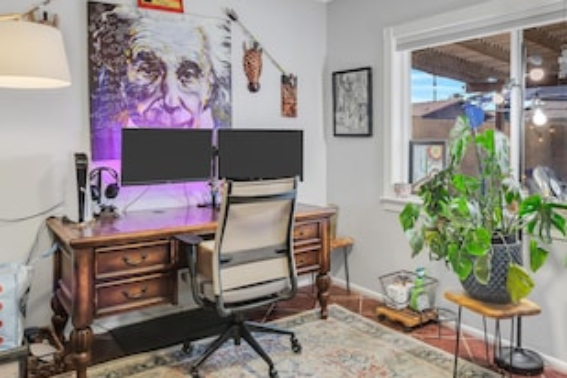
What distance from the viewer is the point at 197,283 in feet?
8.32

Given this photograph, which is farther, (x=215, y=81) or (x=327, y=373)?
(x=215, y=81)

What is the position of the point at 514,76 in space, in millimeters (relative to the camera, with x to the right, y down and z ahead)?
(1428, -698, 2767)

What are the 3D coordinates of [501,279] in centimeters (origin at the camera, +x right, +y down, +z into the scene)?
(111, 45, 231)

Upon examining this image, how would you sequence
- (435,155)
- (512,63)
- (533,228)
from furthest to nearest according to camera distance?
(435,155) > (512,63) > (533,228)

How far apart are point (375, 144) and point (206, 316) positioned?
178 cm

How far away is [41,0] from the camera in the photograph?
2.80 m

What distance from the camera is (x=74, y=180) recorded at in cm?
297

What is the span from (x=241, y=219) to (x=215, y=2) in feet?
6.05

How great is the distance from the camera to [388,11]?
11.3 ft

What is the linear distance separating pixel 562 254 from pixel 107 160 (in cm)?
277

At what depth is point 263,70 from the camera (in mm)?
3674

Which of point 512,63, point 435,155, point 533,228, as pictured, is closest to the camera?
point 533,228

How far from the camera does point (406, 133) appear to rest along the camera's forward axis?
3542mm

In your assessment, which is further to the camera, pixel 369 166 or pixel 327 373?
pixel 369 166

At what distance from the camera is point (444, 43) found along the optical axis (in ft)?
10.3

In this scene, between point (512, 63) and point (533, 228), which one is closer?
point (533, 228)

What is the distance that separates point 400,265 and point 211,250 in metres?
1.62

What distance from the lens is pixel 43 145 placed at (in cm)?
287

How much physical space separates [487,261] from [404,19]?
1924 millimetres

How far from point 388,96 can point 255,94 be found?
1.02m

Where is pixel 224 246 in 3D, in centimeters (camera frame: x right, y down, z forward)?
(-29, 28, 239)

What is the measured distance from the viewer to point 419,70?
11.3ft
